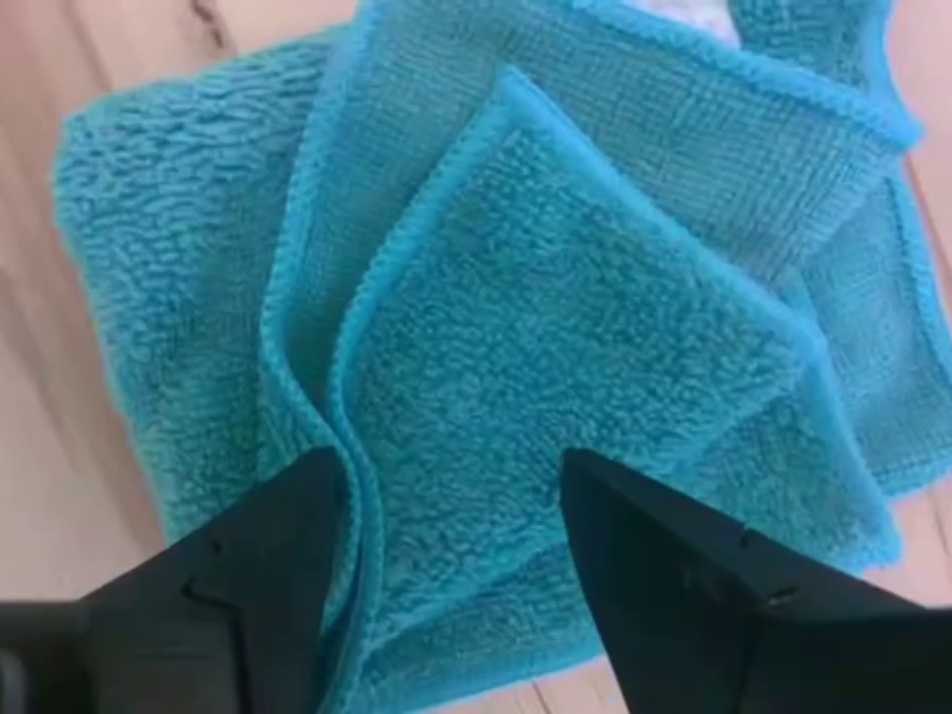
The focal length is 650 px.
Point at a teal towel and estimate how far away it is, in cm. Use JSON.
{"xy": [548, 340], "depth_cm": 11.7}
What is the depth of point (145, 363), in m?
0.116
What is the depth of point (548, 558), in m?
0.126
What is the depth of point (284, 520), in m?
0.076
